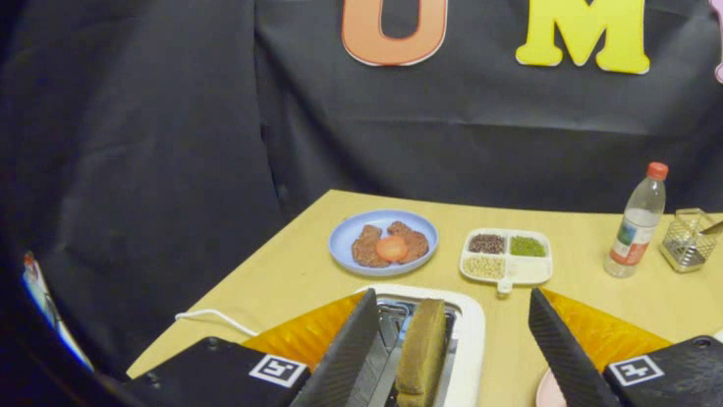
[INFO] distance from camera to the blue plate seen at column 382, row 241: 58.4cm
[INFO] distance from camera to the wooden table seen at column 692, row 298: 27.9cm
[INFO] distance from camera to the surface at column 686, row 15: 31.3cm
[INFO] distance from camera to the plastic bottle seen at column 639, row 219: 34.5cm
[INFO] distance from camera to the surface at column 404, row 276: 52.7cm
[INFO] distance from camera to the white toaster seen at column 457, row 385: 17.4cm
